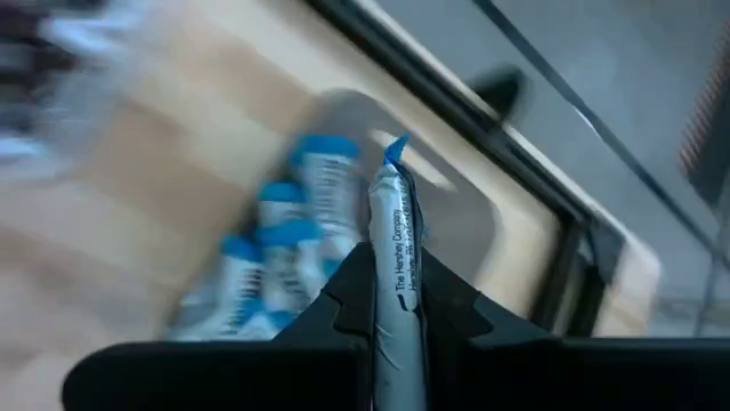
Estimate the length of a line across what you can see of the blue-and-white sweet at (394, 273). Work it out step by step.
Actual size ≈ 1.0 cm
Endpoints: (375, 274), (420, 273)
Size in the image = √((420 - 375)² + (274 - 273)²) = 45 px
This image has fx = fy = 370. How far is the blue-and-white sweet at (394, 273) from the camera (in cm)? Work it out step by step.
Distance from the camera = focal length · actual size / size in the image = 370 · 1.0 / 45 = 8.2 cm
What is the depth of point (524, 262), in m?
0.350
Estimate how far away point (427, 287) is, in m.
0.078
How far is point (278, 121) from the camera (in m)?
0.261
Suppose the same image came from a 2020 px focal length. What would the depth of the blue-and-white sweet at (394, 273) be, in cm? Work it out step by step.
Distance from the camera = focal length · actual size / size in the image = 2020 · 1.0 / 45 = 44.9 cm
